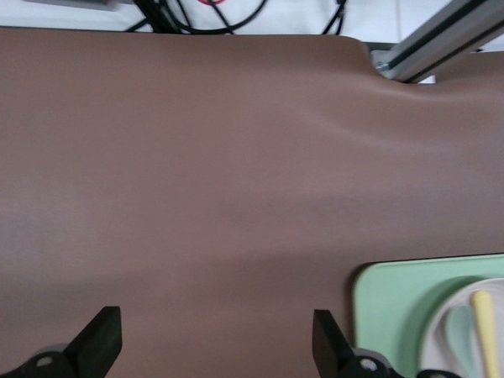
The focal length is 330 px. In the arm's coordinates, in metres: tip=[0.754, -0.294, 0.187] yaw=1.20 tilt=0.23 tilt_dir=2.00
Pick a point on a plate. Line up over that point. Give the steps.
Plate: pixel (438, 356)
Spot straight below the gripper: (200, 276)
Error right in the picture ≈ 0.267 m
Error up in the picture ≈ -0.099 m
Picture right, in the arm's axes = (cos(yaw), sin(yaw)) = (cos(1.20), sin(1.20)) = (0.362, 0.932)
Picture up, in the arm's axes = (-sin(yaw), cos(yaw)) = (-0.932, 0.362)
Move = error right × picture right + error up × picture up = 0.267 × (0.362, 0.932) + (-0.099) × (-0.932, 0.362) = (0.189, 0.213) m
Target = tip + move = (0.754, -0.294) + (0.189, 0.213) = (0.943, -0.081) m
Distance to move = √(0.189² + 0.213²) = 0.285 m
Lined up already (within 0.02 m)? 0.285 ≥ 0.02, so no
